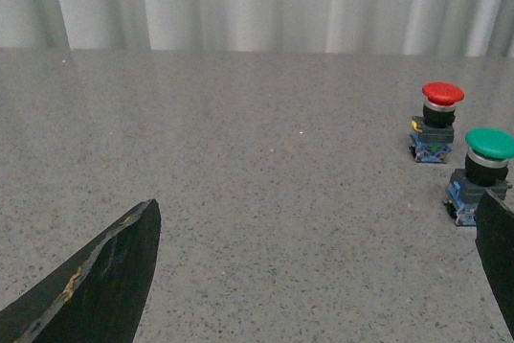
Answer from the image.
Q1. Of the green button at (494, 144) and the red button at (443, 94), which is nearer to your fingertips?
A1. green button

